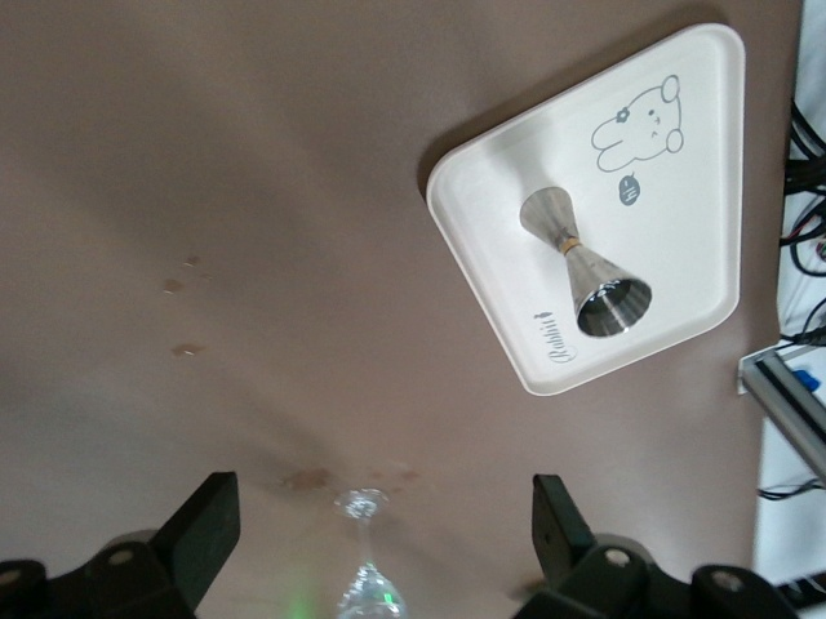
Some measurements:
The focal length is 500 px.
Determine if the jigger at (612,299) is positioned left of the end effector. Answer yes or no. no
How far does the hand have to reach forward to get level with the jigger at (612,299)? approximately 13.8 centimeters
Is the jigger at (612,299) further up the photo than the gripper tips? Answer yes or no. yes
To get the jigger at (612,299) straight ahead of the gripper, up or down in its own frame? up
